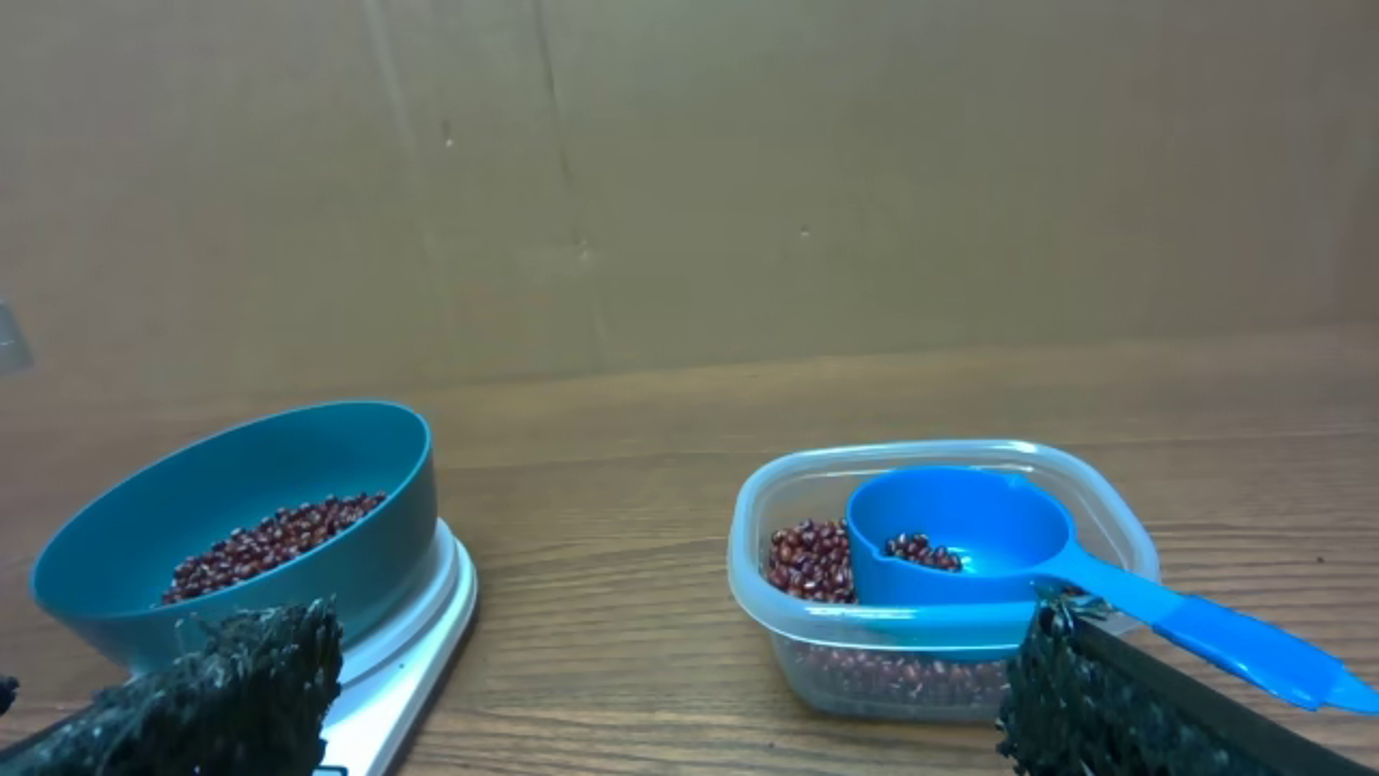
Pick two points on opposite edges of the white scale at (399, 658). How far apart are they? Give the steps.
Physical size ≈ 4.1 cm
Edges: (362, 638), (441, 678)
Size in the image = √((441 - 362)² + (678 - 638)²) = 89 px
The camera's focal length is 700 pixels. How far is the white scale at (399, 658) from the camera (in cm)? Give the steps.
Distance from the camera = focal length · physical size / size in the image = 700 · 4.1 / 89 = 32.2 cm
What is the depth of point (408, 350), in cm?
67.4
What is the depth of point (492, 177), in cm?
59.5
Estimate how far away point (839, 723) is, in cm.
28.8
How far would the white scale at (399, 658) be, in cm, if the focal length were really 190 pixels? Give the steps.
Distance from the camera = focal length · physical size / size in the image = 190 · 4.1 / 89 = 8.8 cm
